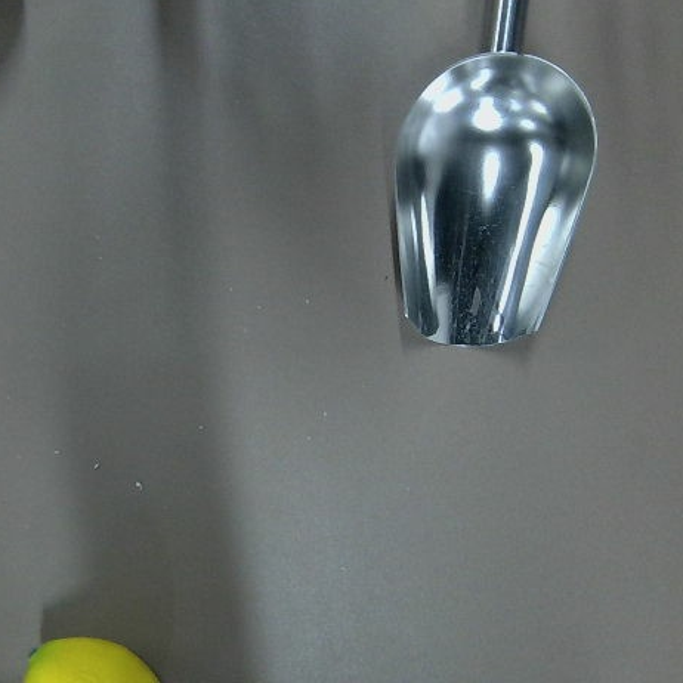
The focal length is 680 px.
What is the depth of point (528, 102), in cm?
33.5
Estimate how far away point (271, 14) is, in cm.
38.3
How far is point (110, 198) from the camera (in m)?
0.390
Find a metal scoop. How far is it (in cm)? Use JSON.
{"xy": [495, 161], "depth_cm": 34.4}
